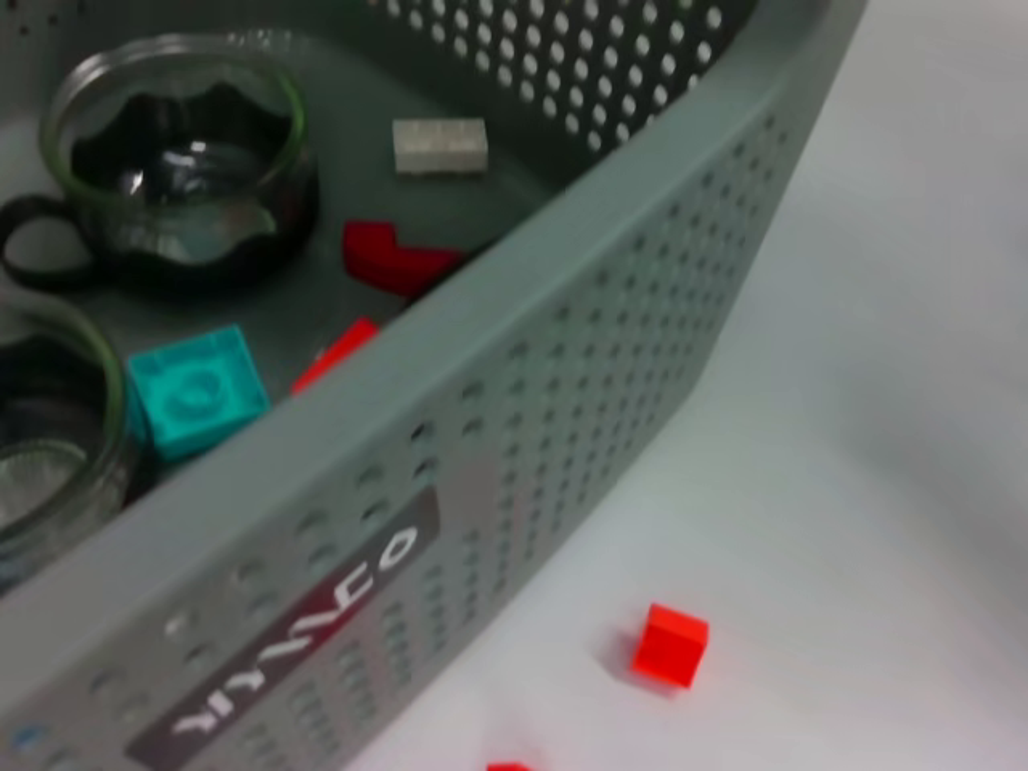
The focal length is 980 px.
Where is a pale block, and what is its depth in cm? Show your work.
Position in the image: (442, 145)
Endpoints: (394, 148), (487, 145)
Apparent span = √((487 - 394)² + (148 - 145)²) = 93 px
True span ≈ 3.2 cm
Depth = focal length · true span / apparent span = 980 · 3.2 / 93 = 33.7 cm
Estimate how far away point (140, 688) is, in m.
0.125
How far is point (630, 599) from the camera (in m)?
0.266
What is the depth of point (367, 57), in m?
0.368
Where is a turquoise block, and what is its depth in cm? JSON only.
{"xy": [198, 391], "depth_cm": 27.5}
